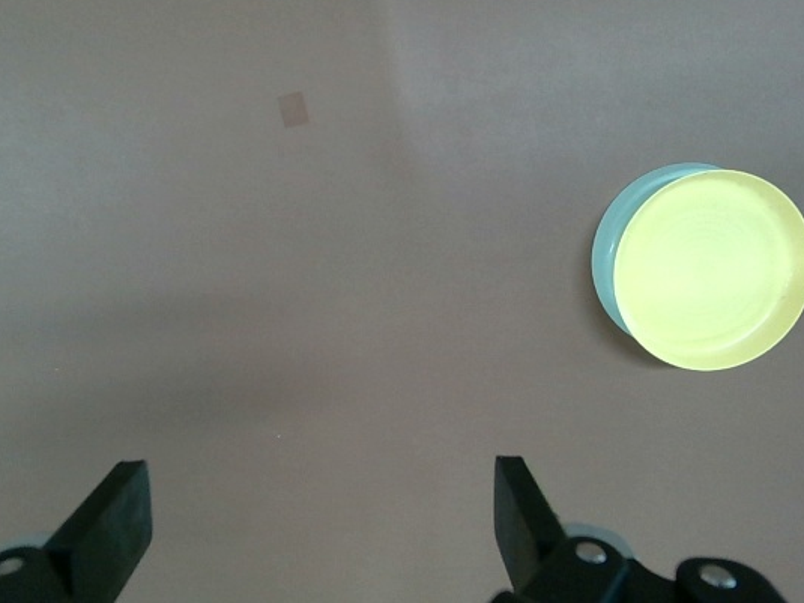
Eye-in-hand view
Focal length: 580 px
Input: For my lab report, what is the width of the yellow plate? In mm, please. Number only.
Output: 179
